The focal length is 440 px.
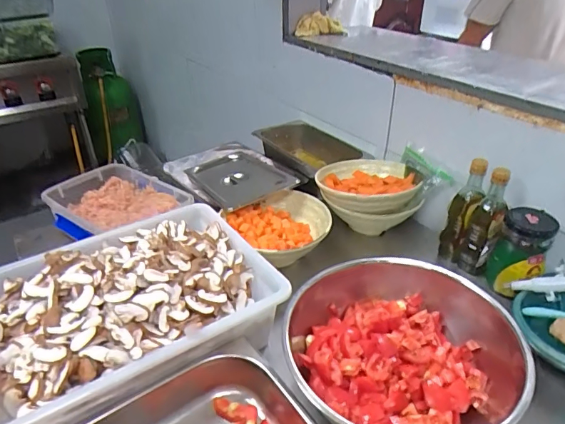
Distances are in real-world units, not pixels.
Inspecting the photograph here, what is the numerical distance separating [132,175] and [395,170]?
650 mm

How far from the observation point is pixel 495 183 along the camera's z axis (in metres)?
0.789

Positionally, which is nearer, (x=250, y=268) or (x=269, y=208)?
(x=250, y=268)

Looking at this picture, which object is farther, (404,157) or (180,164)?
(180,164)

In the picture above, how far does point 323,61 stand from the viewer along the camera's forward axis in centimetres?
122.1

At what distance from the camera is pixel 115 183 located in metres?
1.114

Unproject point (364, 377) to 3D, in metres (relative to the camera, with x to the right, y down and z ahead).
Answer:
(0.107, 0.216, 0.570)

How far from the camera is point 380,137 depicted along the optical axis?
1.399m

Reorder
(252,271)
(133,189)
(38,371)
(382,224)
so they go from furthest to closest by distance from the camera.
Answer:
(133,189) → (382,224) → (252,271) → (38,371)

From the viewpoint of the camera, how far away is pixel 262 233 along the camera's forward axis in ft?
2.925

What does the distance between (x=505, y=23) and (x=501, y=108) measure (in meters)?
0.855

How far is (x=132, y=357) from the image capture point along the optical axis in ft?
1.874

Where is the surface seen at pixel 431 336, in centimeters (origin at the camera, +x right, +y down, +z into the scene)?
(21.5, 18.0, 63.2)

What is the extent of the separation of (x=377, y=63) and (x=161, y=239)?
2.124 ft

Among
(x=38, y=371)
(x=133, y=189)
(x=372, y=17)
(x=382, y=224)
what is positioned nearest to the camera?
(x=38, y=371)

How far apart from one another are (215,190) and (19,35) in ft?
5.944

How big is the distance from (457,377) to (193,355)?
368 millimetres

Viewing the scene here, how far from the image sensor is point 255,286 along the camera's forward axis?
0.725m

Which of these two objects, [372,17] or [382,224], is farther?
[372,17]

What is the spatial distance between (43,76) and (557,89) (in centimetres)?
225.2

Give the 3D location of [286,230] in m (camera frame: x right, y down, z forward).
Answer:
(0.008, 0.037, 0.885)

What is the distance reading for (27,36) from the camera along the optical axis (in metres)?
2.202

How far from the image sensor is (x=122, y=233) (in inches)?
31.48
